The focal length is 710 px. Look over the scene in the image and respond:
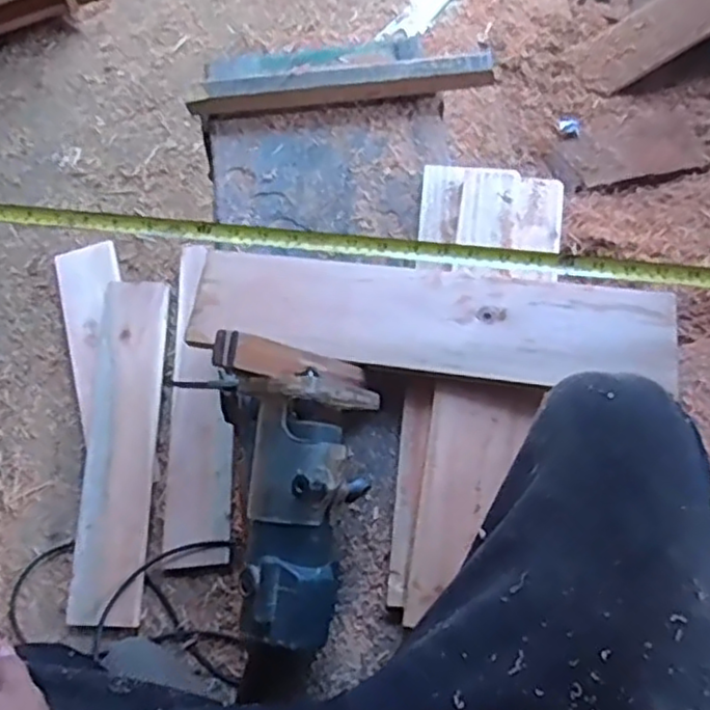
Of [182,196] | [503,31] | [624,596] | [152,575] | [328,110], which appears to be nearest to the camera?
[624,596]

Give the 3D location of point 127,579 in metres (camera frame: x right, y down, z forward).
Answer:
(-0.343, 0.338, 1.063)

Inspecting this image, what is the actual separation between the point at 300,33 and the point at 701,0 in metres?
0.777

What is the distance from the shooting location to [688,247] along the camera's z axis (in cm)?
101.7

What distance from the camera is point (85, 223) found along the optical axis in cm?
61.1

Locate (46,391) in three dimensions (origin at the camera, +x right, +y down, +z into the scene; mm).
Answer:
(-522, 62, 1194)

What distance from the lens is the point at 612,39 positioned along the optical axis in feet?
4.499

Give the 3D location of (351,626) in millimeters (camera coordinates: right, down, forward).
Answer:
(-3, 226, 587)

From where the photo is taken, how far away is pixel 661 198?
3.890 ft

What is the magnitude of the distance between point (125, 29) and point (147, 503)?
1.015 m

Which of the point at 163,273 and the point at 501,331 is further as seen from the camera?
the point at 163,273

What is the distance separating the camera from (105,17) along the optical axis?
4.952 feet

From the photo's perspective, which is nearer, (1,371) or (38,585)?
(38,585)

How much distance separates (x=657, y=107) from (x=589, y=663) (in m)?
1.213

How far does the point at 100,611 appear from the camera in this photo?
1040 millimetres

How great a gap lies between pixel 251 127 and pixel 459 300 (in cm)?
33.2

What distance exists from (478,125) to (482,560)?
2.995 feet

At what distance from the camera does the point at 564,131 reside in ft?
4.392

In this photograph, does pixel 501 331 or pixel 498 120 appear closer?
pixel 501 331

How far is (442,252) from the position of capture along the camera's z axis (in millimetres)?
590

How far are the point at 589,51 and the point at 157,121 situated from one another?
864mm

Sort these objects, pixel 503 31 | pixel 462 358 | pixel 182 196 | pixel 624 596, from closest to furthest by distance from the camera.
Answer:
pixel 624 596 → pixel 462 358 → pixel 182 196 → pixel 503 31

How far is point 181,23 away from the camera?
1499 mm
